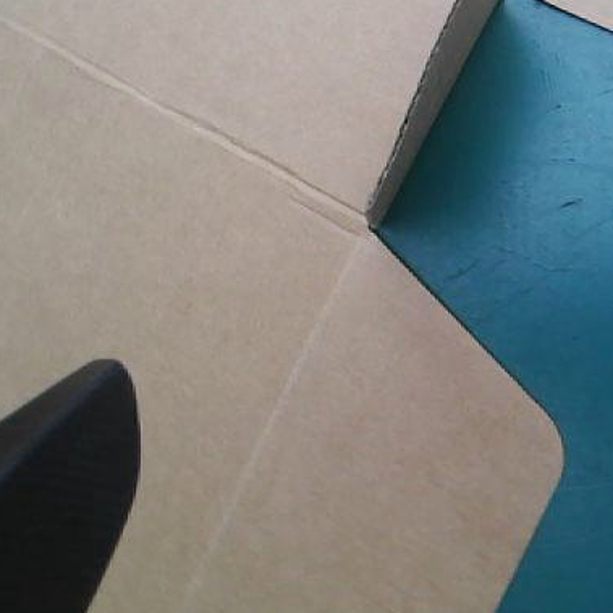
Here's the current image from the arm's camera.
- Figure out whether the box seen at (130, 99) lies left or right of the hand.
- Left
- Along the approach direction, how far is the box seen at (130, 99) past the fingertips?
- 0.212 m
